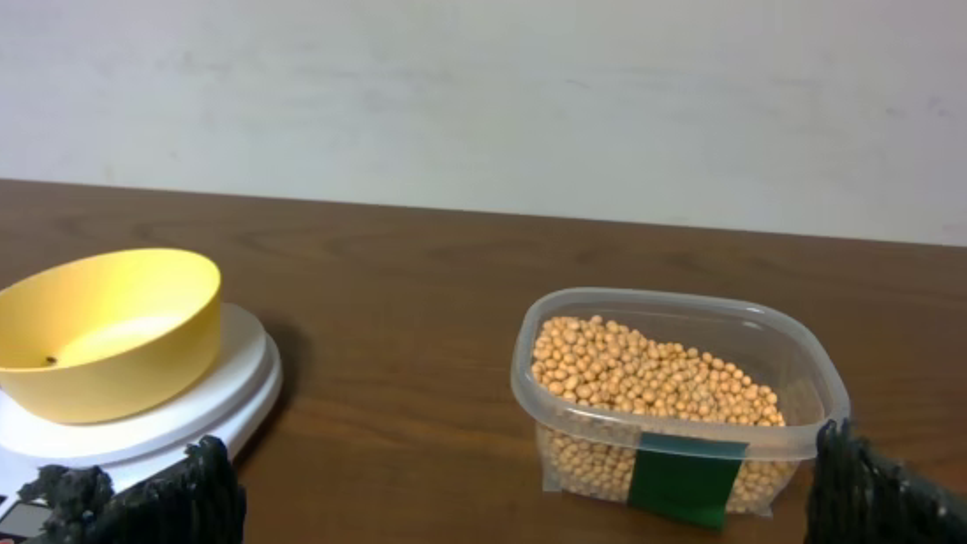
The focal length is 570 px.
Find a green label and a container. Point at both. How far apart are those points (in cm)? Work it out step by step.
Green label: at (682, 483), depth ≈ 26.5 cm
Container: at (717, 465), depth ≈ 25.3 cm
Offset across the image ≈ 1.7 cm
Depth offset = 26.5 - 25.3 = 1.2 cm
Total distance = √(offset across the image² + depth offset²) = √(1.7² + 1.2²) = 2.1 cm
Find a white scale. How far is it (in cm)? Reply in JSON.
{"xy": [9, 442], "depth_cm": 28.2}
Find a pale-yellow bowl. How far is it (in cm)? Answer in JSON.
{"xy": [94, 338], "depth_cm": 32.4}
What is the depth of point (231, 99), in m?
0.590
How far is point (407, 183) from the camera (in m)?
0.614
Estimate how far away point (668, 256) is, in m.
0.535
